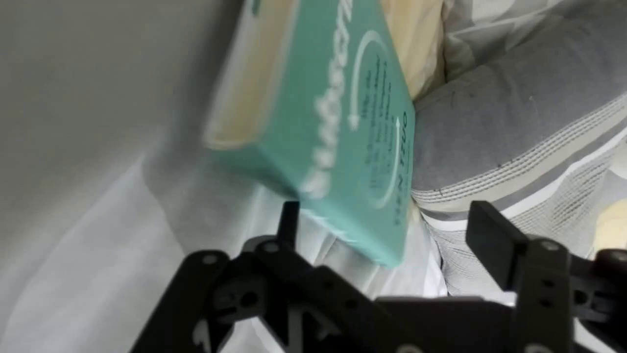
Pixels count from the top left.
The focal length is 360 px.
Measured in 3D, the distance from the book at x=345, y=137 to the gray pillow at x=509, y=108 is 24.0 centimeters.
As for the surface at x=310, y=290 and the book at x=345, y=137, the farther away is the book at x=345, y=137.
The surface at x=596, y=84 and the surface at x=527, y=88 are 6.7 centimeters apart.
